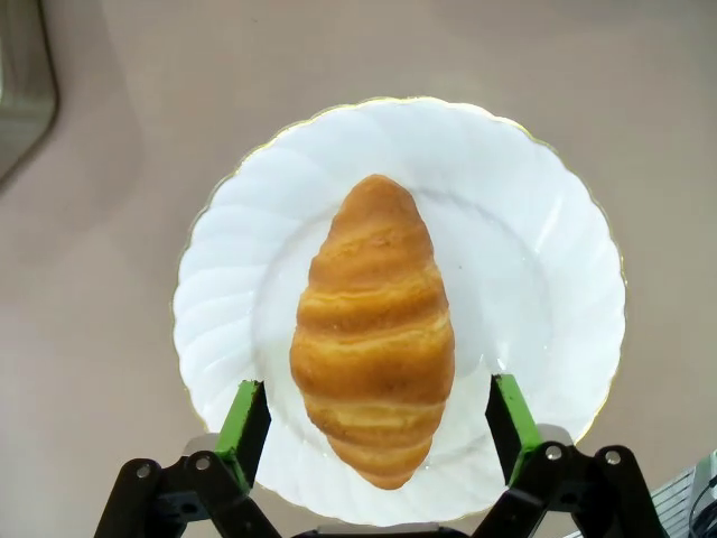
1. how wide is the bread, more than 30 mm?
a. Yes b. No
a
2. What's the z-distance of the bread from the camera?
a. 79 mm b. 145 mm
b
